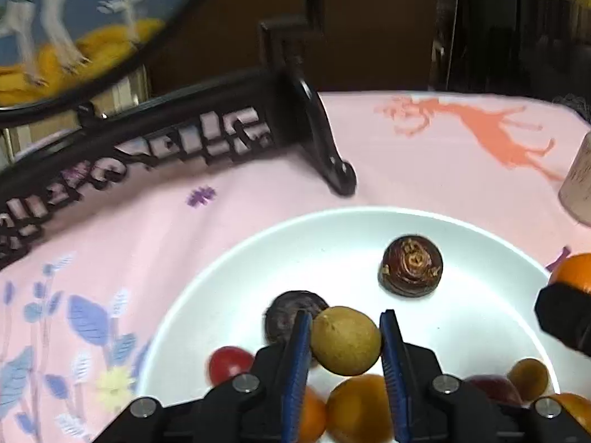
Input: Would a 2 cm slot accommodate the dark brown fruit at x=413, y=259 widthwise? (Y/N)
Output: N.
